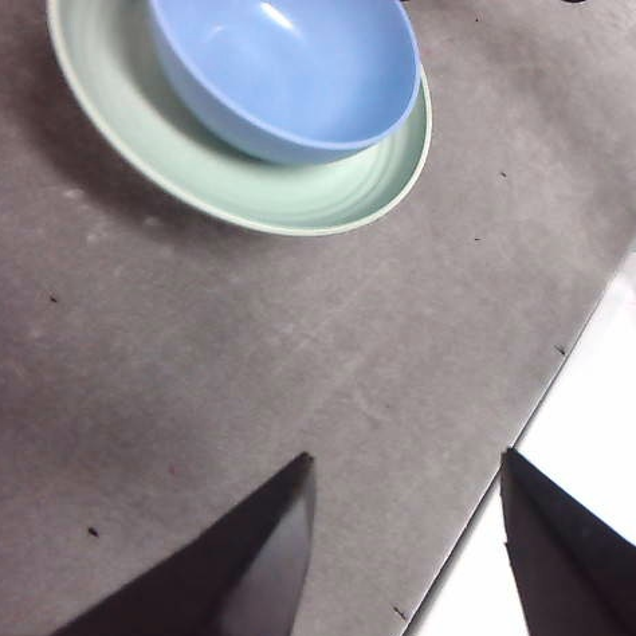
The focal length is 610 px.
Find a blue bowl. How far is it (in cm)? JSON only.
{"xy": [299, 81], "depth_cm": 41.2}
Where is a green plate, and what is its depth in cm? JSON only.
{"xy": [102, 39], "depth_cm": 35.4}
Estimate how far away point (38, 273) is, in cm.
32.1
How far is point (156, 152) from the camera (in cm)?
36.1
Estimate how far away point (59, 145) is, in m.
0.357
